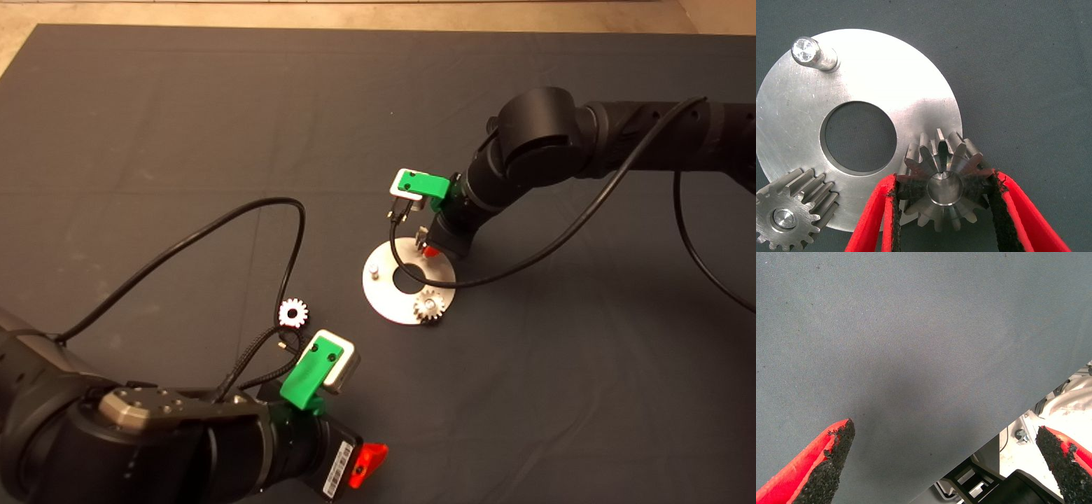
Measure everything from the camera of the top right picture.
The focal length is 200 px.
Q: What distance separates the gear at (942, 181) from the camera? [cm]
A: 8.9 centimetres
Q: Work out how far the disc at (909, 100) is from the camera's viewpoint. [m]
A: 0.132 metres
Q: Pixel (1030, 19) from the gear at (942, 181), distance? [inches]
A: 4.8 inches
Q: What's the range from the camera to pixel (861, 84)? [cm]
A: 12.9 centimetres
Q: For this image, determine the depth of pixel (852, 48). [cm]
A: 12.5 centimetres
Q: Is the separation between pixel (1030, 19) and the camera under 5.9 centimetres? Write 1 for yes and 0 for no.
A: 0
